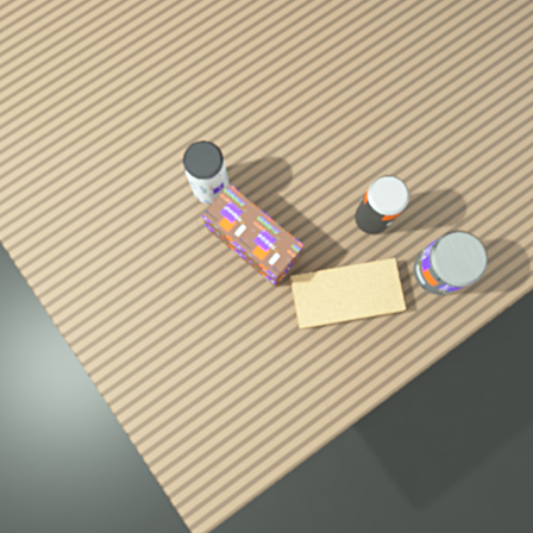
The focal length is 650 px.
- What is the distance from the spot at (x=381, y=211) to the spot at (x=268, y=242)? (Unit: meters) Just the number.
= 0.153
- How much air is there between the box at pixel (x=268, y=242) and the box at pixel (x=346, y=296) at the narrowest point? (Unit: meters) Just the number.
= 0.009
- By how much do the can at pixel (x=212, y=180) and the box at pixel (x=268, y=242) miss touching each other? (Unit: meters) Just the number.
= 0.012
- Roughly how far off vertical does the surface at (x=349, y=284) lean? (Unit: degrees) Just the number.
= 90
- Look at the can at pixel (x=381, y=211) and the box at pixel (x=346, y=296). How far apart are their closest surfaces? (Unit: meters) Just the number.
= 0.042
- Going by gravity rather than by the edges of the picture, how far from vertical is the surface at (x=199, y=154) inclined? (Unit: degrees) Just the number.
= 90
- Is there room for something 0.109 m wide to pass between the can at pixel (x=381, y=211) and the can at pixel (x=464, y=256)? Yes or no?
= No.
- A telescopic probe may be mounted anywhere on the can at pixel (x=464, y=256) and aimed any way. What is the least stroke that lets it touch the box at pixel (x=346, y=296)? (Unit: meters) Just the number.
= 0.028
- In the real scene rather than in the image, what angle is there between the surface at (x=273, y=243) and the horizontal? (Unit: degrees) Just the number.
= 0
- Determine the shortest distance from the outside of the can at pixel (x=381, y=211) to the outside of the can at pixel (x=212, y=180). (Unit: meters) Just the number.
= 0.190
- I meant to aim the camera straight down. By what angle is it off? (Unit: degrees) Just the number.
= 9
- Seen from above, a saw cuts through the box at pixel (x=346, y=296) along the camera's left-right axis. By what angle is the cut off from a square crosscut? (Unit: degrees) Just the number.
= 80
